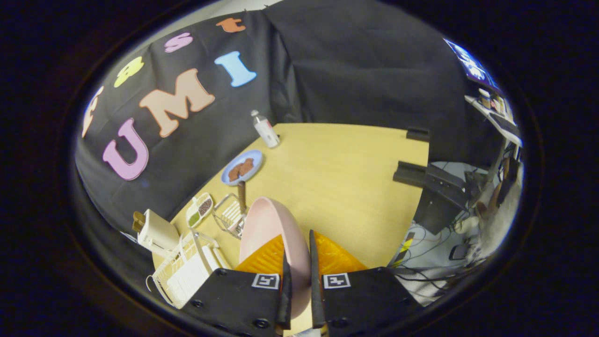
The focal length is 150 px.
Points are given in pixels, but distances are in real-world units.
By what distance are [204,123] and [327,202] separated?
2.763 ft

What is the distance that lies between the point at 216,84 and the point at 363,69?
90.2 centimetres

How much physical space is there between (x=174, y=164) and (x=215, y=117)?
0.399 metres

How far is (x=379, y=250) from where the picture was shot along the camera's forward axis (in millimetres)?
208

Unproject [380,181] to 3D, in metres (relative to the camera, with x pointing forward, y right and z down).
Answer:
(0.320, 0.175, 0.017)

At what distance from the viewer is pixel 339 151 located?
1.531ft

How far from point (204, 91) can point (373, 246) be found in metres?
1.085

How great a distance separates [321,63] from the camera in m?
0.774

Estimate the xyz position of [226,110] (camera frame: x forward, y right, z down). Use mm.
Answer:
(771, -471, -447)

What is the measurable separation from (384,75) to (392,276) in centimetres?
100.9

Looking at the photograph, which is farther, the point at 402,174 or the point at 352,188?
the point at 352,188

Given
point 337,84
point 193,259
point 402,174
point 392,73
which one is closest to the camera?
point 402,174

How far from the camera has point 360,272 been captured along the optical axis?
0.064m

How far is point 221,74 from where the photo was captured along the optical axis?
0.645 m

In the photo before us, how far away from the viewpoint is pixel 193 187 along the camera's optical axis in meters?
0.763

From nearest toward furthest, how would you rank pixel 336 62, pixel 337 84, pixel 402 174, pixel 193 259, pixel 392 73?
pixel 402 174
pixel 193 259
pixel 392 73
pixel 336 62
pixel 337 84

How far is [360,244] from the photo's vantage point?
0.233m

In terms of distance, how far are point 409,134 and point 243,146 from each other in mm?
901

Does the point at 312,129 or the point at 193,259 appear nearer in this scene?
the point at 193,259

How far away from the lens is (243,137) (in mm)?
898

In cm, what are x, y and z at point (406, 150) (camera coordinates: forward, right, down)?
(35.4, 28.7, -7.9)

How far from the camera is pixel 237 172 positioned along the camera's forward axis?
1.969ft

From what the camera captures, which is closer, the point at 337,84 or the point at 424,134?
the point at 424,134
